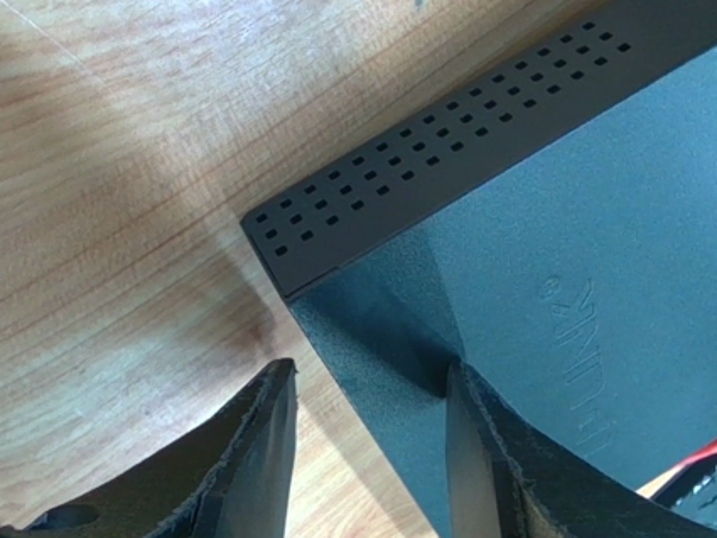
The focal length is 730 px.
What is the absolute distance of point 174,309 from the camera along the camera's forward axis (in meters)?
0.136

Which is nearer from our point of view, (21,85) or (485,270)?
(21,85)

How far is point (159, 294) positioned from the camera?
132mm

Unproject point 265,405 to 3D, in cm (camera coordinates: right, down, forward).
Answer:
(-1.4, 2.1, 11.3)

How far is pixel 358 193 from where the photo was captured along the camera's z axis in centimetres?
12.7

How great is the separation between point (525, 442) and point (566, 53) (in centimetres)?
7.4

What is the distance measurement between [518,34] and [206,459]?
0.103m

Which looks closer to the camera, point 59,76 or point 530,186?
point 59,76

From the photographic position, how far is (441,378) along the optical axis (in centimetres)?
14.6

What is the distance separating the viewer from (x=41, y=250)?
115mm

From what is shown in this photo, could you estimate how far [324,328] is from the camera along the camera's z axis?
124mm

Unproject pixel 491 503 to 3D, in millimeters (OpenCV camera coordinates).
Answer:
(16, 27, 84)

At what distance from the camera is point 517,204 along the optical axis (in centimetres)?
12.7

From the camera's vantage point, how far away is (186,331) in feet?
0.460

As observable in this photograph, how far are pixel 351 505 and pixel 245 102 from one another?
0.423 feet

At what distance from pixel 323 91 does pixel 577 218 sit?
0.052 m

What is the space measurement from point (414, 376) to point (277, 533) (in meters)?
0.041

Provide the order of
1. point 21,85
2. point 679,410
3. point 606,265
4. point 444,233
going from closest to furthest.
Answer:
point 21,85, point 444,233, point 606,265, point 679,410

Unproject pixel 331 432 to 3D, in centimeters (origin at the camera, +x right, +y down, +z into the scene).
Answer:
(-0.7, 4.1, 18.3)

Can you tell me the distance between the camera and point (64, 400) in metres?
0.133

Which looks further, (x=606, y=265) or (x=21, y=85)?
(x=606, y=265)

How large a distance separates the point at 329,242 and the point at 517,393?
0.065 m

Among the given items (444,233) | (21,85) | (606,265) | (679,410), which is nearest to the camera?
(21,85)
